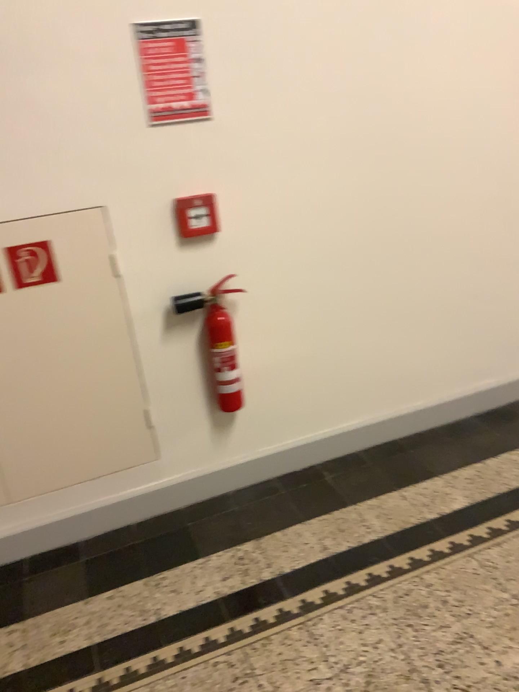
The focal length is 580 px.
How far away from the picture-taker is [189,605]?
1859 mm

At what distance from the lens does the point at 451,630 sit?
1665 millimetres

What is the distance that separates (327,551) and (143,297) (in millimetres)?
1102

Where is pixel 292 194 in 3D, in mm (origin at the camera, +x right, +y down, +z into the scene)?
(125, -533, 2141)

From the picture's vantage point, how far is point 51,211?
73.7 inches

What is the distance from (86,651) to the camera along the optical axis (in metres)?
1.73

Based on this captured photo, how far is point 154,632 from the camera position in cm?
177

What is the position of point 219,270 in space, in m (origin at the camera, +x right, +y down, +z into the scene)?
(-0.15, -0.25, 2.14)

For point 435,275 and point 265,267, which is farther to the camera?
point 435,275

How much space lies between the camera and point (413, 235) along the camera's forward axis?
7.75 ft

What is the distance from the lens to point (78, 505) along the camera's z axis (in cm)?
221

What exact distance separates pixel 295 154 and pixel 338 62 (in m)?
0.35

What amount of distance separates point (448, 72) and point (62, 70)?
1404 millimetres

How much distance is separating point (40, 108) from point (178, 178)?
0.47 metres

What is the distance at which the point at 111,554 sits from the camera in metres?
2.12

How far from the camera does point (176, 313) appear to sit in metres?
2.12

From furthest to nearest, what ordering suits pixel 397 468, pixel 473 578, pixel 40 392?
pixel 397 468, pixel 40 392, pixel 473 578

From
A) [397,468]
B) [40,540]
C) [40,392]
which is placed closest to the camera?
[40,392]

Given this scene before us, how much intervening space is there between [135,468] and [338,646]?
101cm

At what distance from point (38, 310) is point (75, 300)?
0.13m

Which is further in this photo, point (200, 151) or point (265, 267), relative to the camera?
point (265, 267)

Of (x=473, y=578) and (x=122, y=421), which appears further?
(x=122, y=421)

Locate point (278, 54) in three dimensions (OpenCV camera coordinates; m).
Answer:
(0.07, -0.97, 1.96)
